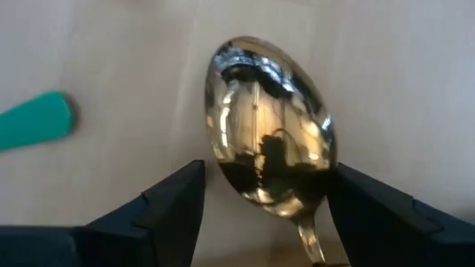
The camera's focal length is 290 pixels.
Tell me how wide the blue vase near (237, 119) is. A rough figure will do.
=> This photo doesn't show any blue vase.
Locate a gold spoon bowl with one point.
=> (268, 149)
